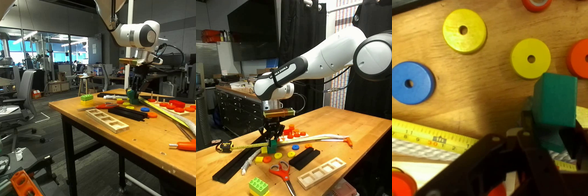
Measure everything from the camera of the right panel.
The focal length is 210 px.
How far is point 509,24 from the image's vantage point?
18.8 cm

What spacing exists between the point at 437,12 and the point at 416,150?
0.122m

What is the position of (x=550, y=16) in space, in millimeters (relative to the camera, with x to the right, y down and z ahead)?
(55, -74, 186)

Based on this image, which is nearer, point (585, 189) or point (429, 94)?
point (585, 189)

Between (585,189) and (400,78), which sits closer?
(585,189)

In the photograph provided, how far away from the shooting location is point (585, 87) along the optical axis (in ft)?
0.641

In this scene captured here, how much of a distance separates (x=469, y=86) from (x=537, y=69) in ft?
0.210

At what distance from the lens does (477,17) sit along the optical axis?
0.586ft

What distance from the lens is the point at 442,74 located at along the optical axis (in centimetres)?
19.5

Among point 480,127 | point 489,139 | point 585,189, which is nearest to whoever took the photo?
point 585,189

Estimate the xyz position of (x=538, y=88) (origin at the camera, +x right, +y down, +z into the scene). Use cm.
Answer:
(3.5, -0.7, 14.7)

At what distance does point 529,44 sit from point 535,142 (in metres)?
0.098

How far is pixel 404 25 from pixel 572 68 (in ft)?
0.500

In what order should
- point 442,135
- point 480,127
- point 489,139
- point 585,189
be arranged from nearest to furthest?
point 585,189, point 489,139, point 442,135, point 480,127

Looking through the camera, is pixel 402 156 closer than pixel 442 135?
No

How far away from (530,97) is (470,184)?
118mm

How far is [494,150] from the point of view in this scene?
11.0cm

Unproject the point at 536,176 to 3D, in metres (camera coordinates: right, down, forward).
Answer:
(0.019, 0.031, 0.082)

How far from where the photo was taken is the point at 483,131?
0.202 meters

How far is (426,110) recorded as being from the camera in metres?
0.200

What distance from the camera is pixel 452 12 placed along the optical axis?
0.584 feet

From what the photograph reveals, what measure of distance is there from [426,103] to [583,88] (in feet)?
0.488

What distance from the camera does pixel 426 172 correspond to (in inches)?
7.71
